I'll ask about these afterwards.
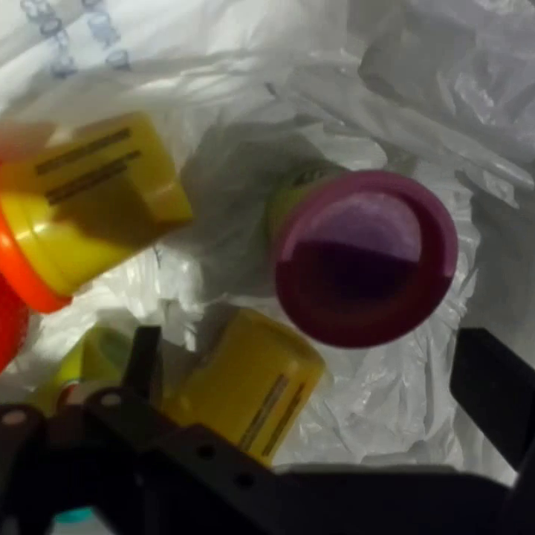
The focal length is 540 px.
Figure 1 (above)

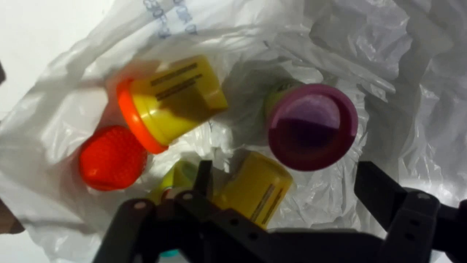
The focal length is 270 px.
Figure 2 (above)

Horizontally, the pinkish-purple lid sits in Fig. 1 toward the right.
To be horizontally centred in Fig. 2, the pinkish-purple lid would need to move left.
